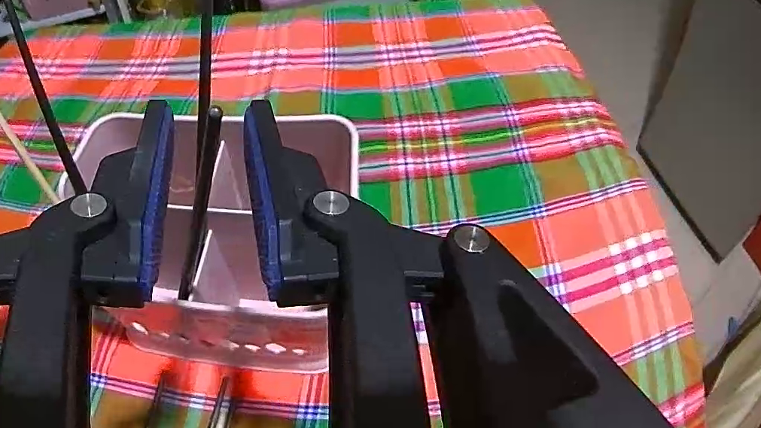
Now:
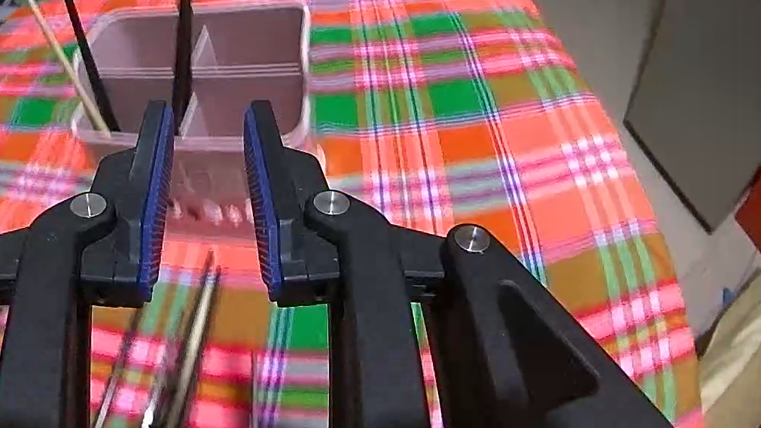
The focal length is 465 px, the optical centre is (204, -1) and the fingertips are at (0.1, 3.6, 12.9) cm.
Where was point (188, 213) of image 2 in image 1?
[200, 342]
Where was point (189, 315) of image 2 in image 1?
out of view
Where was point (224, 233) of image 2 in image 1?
[238, 357]
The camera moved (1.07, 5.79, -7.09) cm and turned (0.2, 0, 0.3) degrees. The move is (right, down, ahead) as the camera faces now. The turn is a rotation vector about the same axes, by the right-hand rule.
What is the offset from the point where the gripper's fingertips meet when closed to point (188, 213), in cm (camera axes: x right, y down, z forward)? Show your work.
Match in image 1: (200, 342)
Lens distortion: too large to triangulate
Depth by eye ≈ 29.4 cm
Right of the camera ≈ -1.1 cm
Down from the camera ≈ 14.7 cm
Offset = (right, down, depth) - fingertips = (-1.1, 14.7, 29.4) - (0.1, 3.6, 12.9) = (-1.2, 11.1, 16.5) cm
Would the fingertips close on that exact spot? no
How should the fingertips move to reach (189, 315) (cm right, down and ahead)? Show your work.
Match in image 1: out of view, so can't triangulate
Depth by eye ≈ 25.1 cm
Right of the camera ≈ -1.0 cm
Down from the camera ≈ 20.6 cm
Offset = (right, down, depth) - fingertips = (-1.0, 20.6, 25.1) - (0.1, 3.6, 12.9) = (-1.1, 17.0, 12.2) cm
Would the fingertips close on that exact spot? no
